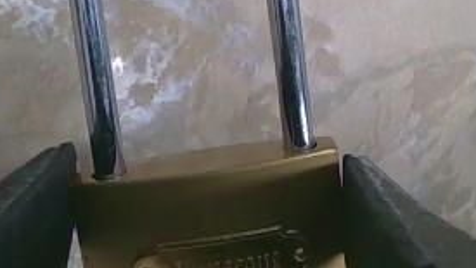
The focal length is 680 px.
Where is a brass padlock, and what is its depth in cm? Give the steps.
Position in the image: (212, 246)
Endpoints: (86, 105), (307, 87)
Span in pixels = √((307 - 86)² + (105 - 87)²) = 222 px
Real span ≈ 4.6 cm
Depth = focal length · real span / span in pixels = 680 · 4.6 / 222 = 14.1 cm
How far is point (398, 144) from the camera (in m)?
0.270
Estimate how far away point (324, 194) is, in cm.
14.0
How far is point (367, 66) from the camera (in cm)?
25.3
